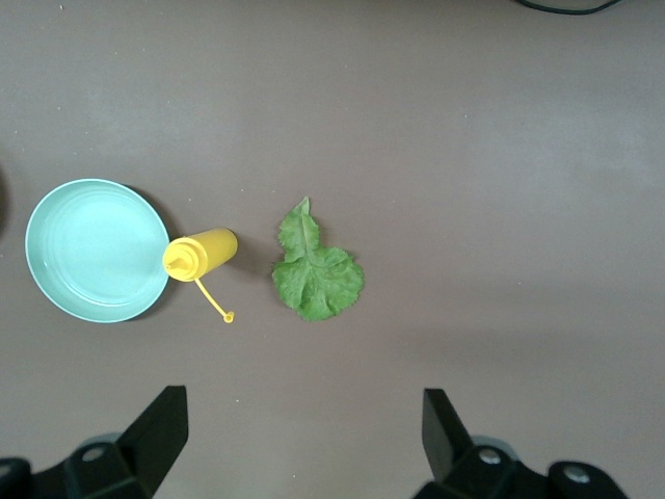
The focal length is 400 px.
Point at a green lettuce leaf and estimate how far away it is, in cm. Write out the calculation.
Location: (319, 281)
Endpoints: (279, 228), (341, 309)
Apparent size = √((341 − 279)² + (309 − 228)²) = 102 px
True size ≈ 14.3 cm
Depth = focal length × true size / apparent size = 400 × 14.3 / 102 = 56.1 cm
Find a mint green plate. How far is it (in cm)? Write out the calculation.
Location: (96, 236)
Endpoints: (96, 179), (96, 321)
Apparent size = 321 − 179 = 142 px
True size ≈ 19.7 cm
Depth = focal length × true size / apparent size = 400 × 19.7 / 142 = 55.5 cm
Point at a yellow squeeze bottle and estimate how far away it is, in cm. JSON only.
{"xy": [192, 255], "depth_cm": 41.5}
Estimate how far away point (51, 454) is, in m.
0.62
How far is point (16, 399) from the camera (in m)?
0.60
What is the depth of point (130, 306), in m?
0.56
